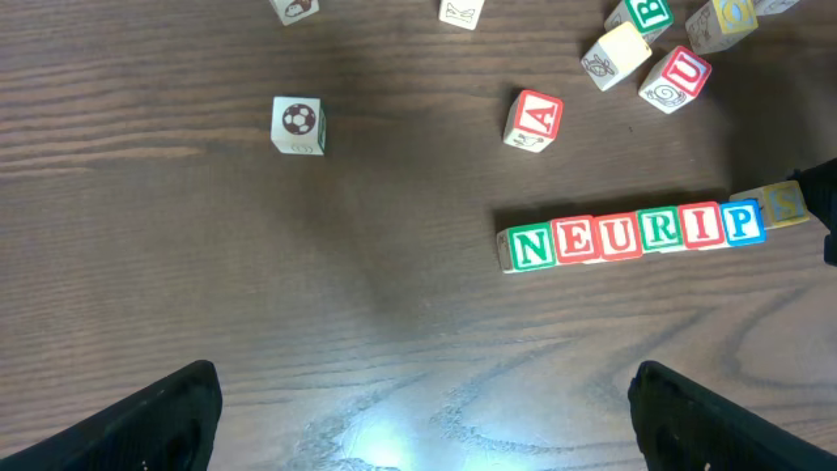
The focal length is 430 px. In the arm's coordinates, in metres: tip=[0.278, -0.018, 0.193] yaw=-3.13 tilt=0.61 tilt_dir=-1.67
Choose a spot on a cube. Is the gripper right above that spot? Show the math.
Cube: pixel (620, 51)
Spot straight below the gripper: (397, 328)
Gap right in the picture ≈ 0.150 m
Gap up in the picture ≈ 0.193 m
Picture right, in the arm's axes = (cos(yaw), sin(yaw)) = (cos(-3.13), sin(-3.13)) = (-1.000, -0.012)
Picture up, in the arm's axes = (-sin(yaw), cos(yaw)) = (0.012, -1.000)
Move = gap right · picture right + gap up · picture up = 0.150 · (-1.000, -0.012) + 0.193 · (0.012, -1.000) = (-0.148, -0.195) m
Target = tip + move = (0.278, -0.018) + (-0.148, -0.195) = (0.130, -0.213) m
Distance to move = √((-0.148)² + (-0.195)²) = 0.245 m
Lined up (within 0.02 m)? 0.245 ≥ 0.02, so no
